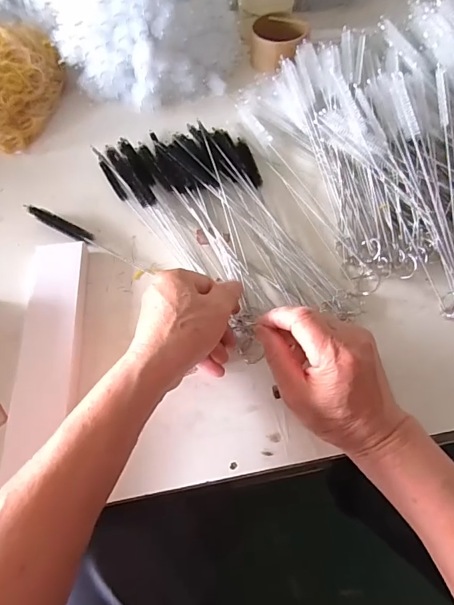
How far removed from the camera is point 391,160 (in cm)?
46.5

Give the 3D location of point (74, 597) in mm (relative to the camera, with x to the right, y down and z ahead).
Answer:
(-117, 227, 332)

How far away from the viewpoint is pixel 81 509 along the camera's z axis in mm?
259

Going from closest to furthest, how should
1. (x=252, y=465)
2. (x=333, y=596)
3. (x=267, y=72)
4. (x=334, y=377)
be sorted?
(x=334, y=377), (x=252, y=465), (x=267, y=72), (x=333, y=596)

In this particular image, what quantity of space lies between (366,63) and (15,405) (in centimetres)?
54.6

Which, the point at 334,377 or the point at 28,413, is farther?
the point at 28,413

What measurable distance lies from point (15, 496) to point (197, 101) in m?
0.534

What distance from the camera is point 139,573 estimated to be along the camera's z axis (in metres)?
0.374

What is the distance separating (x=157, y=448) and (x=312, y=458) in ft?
0.428

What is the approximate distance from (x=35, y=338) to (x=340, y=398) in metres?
0.279

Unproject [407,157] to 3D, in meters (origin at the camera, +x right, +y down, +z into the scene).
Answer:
(0.193, -0.154, 0.461)

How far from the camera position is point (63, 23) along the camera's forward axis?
0.513 m

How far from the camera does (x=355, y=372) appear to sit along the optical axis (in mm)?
306

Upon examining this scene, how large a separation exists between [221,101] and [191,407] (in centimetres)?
42.5

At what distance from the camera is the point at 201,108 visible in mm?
587

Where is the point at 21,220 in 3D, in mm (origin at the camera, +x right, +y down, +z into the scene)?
(-238, -95, 500)

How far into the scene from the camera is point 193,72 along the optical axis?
578mm

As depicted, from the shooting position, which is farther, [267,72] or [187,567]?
[267,72]

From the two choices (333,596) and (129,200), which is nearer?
(129,200)

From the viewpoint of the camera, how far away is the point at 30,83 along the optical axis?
21.38 inches

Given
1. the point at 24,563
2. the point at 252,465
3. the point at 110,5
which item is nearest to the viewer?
the point at 24,563

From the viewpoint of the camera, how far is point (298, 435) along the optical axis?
371 millimetres

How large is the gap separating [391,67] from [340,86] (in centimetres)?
11.5
